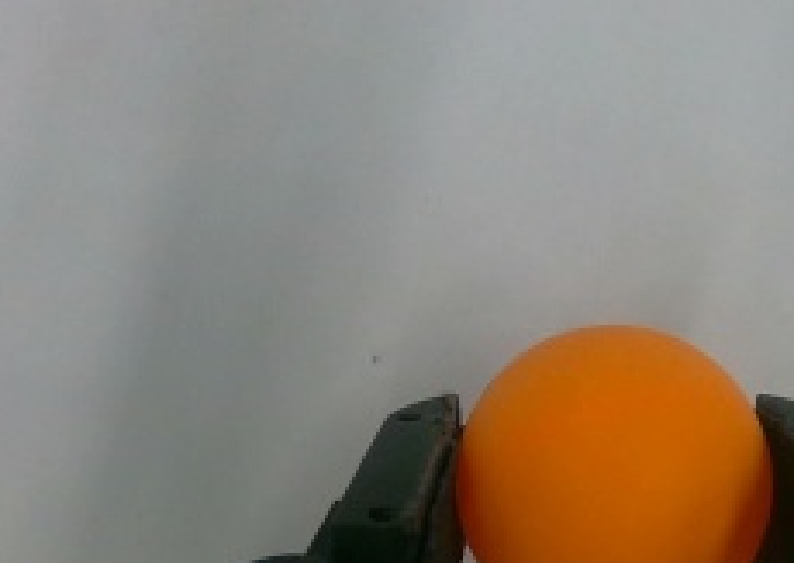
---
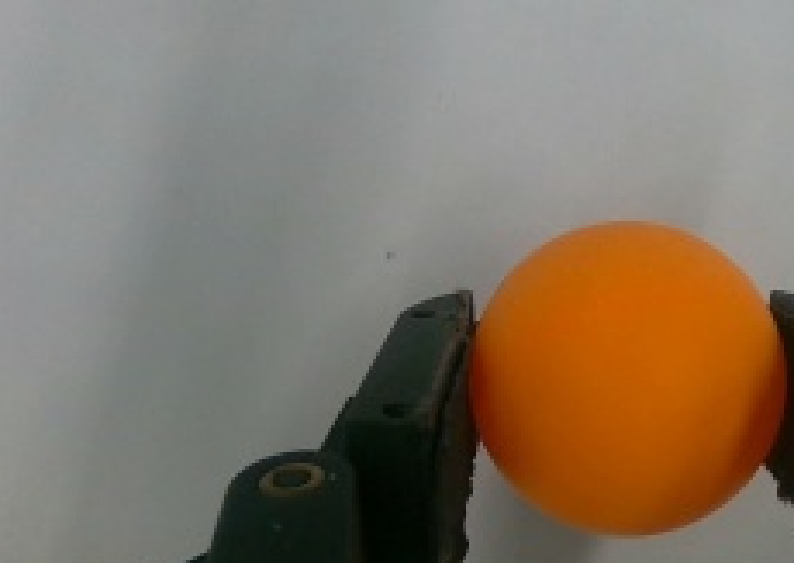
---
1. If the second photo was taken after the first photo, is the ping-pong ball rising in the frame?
yes
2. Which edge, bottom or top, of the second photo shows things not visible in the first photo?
bottom
